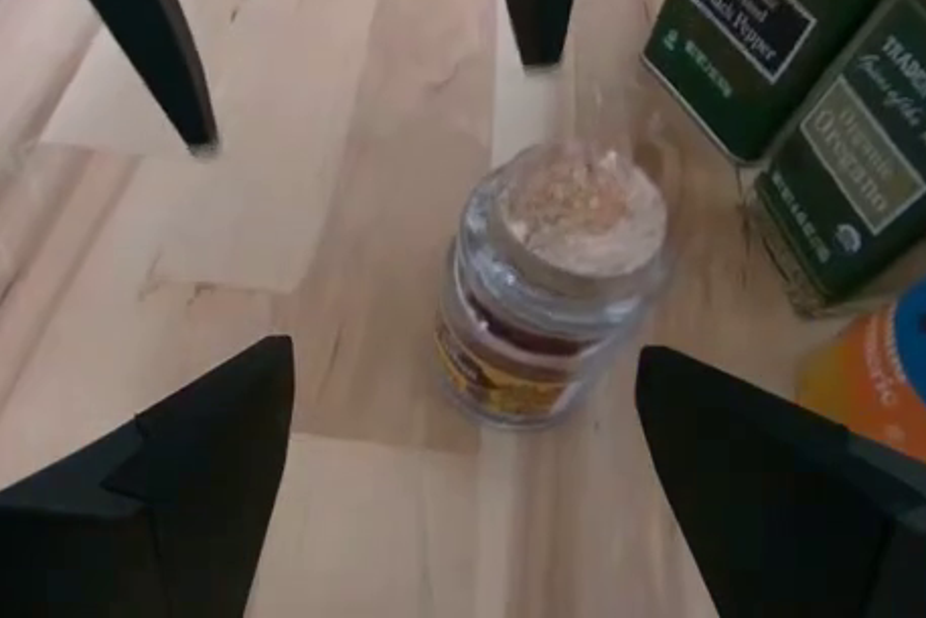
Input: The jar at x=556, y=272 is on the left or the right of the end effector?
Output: right
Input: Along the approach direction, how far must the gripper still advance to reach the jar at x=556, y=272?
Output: 0.5 centimeters
